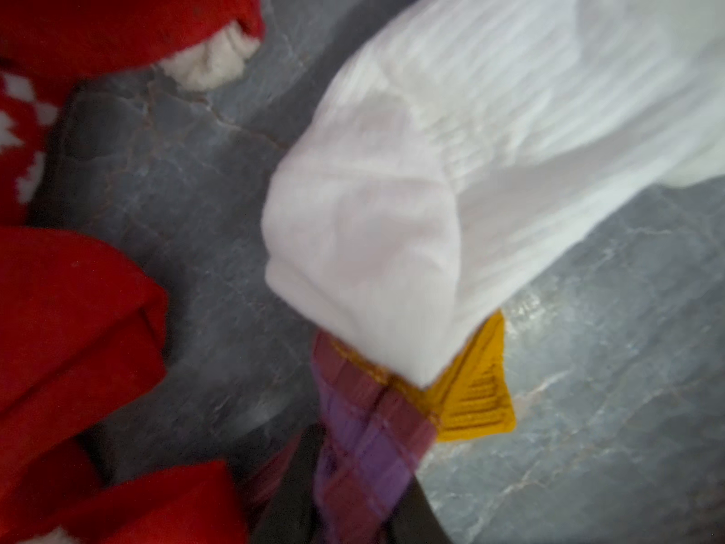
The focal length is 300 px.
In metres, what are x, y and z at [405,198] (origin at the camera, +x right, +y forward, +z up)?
(0.009, 0.063, 0.014)

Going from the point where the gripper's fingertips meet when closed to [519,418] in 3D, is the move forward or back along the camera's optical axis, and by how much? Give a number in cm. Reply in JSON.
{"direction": "forward", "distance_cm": 1.9}

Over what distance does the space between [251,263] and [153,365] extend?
0.040 m

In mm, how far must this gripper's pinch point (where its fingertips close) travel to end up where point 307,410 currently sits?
17

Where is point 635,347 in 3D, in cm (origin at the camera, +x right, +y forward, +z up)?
(9.1, 11.0, -2.4)

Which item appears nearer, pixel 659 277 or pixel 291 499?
pixel 291 499

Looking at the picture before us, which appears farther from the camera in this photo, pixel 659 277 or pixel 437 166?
pixel 659 277

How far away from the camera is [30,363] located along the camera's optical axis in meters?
0.070

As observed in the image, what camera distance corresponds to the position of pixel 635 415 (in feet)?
0.385

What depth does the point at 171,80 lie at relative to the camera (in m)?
0.078

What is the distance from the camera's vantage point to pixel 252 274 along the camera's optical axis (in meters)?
0.093

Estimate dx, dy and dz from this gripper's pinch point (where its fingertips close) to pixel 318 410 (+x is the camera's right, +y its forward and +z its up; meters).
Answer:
(-0.009, 0.011, 0.004)

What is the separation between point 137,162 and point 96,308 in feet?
0.128

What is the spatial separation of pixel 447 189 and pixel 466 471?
105 millimetres

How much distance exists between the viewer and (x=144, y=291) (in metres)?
0.079

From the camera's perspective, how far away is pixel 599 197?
0.202 ft

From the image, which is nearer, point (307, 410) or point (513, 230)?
point (513, 230)

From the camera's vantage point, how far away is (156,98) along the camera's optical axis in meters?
0.078

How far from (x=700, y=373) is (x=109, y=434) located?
0.208 meters

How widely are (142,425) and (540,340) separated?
141 millimetres

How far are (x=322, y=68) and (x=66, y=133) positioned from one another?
0.073 m

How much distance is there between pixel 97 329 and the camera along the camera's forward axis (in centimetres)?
7.3

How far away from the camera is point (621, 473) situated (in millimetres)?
124

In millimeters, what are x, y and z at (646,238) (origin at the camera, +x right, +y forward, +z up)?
(86, 99, 10)

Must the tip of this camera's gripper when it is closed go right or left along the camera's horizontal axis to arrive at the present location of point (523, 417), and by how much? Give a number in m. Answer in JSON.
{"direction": "right", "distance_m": 0.064}
